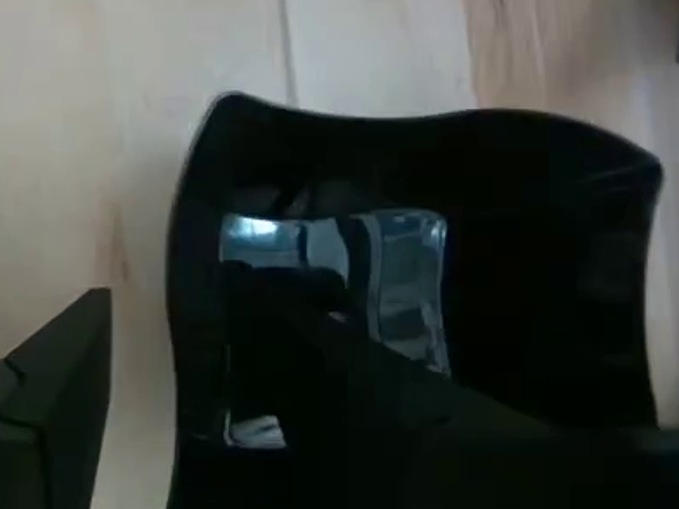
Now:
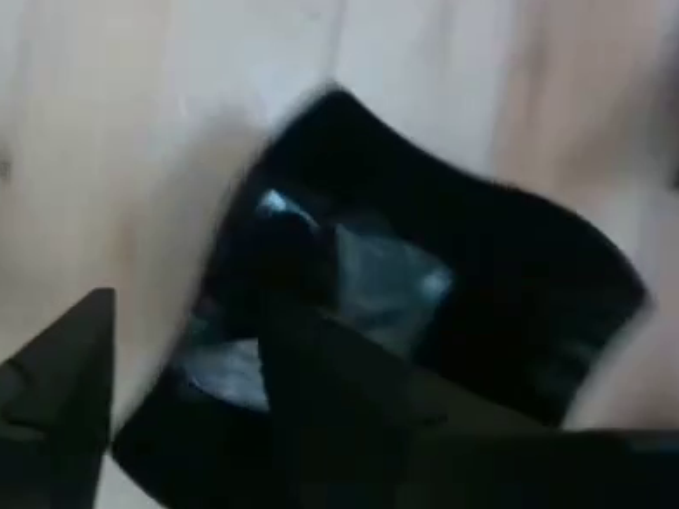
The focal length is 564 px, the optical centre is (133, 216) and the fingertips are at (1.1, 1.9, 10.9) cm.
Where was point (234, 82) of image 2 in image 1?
[191, 74]
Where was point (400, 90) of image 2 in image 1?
[362, 50]
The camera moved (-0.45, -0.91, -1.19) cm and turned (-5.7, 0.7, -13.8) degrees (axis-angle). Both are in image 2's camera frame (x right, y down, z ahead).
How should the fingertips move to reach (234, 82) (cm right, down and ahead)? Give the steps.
In image 1: (191, 74)
Lens distortion: small
With the camera's turn undone = (191, 74) rotated by (5.7, -0.7, 13.8) degrees = (226, 31)
Disparity in y = 31 - 82 = -51 px
Pixels from centre = 31 - 216 = -185 px
Depth = (focal length × move down - pixels from centre × move ahead) / disparity = (564 × (-0.91) - (-185) × (-1.19)) / (-51) = (-513.24 - 220.15) / (-51) = -733.39 / (-51) = 14.4 cm
Right of the camera = (x - centre x) × depth / focal length = (234 - 133) × 14.4 / 564 = 2.6 cm
Down from the camera = (y - centre y) × depth / focal length = (82 - 216) × 14.4 / 564 = -3.4 cm
From the fingertips = (right, down, depth) - fingertips = (2.6, -3.4, 14.4) - (1.1, 1.9, 10.9) = (1.5, -5.3, 3.5) cm
Would closing now pinch that exact spot? no
